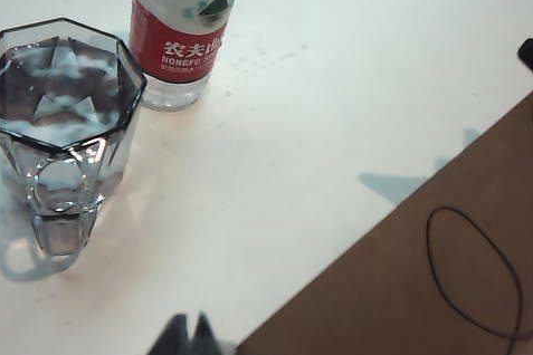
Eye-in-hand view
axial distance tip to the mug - 15.3 centimetres.
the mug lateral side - Left.
